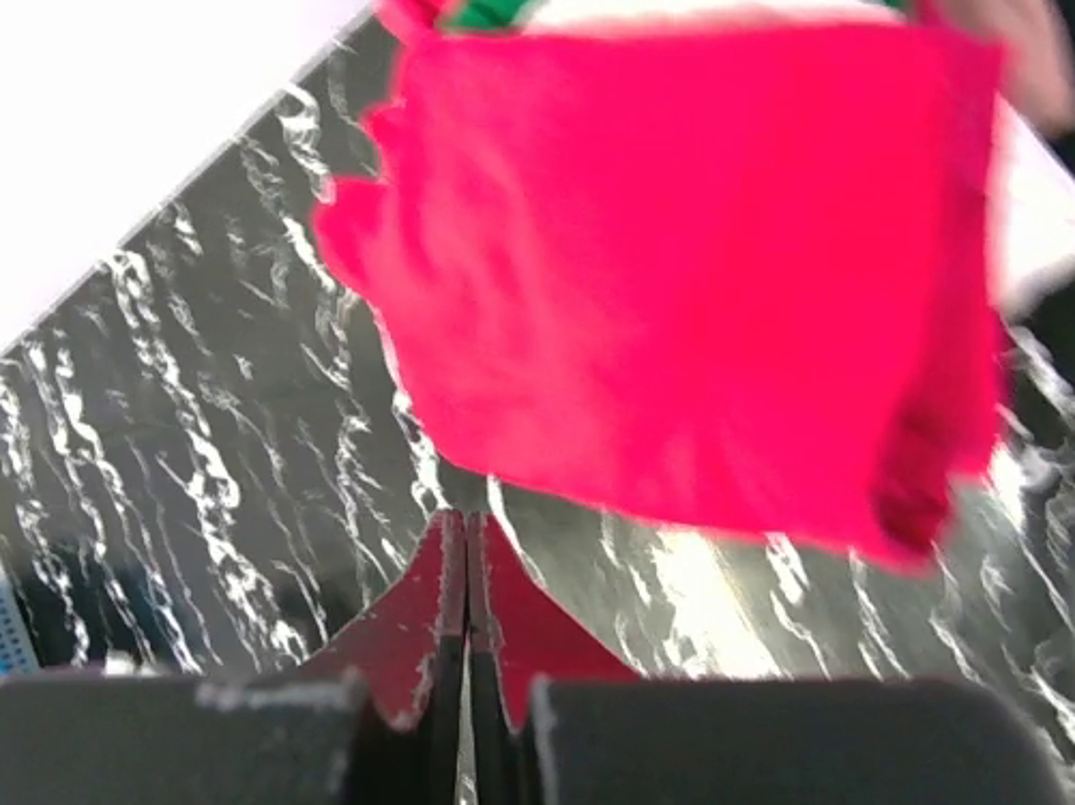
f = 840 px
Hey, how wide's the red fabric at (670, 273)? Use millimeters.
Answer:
Roughly 202 mm.
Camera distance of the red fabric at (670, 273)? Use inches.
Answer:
Roughly 9.2 in.
